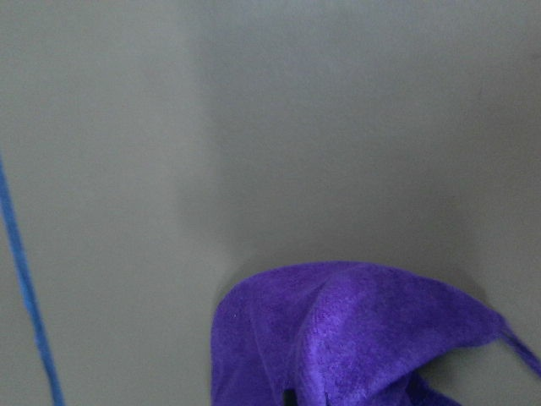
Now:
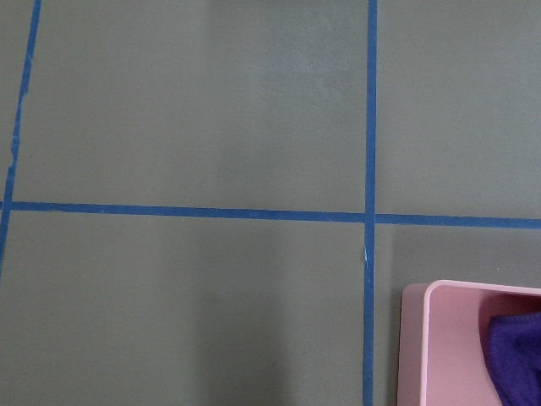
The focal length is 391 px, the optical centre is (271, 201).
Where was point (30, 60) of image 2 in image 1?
out of view
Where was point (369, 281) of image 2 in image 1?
out of view
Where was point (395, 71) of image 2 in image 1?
out of view
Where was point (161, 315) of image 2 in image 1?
[252, 74]
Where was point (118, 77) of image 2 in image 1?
out of view
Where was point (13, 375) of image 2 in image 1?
[53, 239]
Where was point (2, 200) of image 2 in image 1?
out of view
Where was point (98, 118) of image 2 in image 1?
out of view
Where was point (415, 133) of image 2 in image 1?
out of view
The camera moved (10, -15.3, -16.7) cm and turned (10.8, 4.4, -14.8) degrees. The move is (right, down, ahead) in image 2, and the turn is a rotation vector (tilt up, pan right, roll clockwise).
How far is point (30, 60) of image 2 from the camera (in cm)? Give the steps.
Same point in image 1: out of view, so can't triangulate
Depth by eye ≈ 46.1 cm
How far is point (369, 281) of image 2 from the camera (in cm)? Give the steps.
Same point in image 1: out of view, so can't triangulate
Depth by eye ≈ 39.9 cm
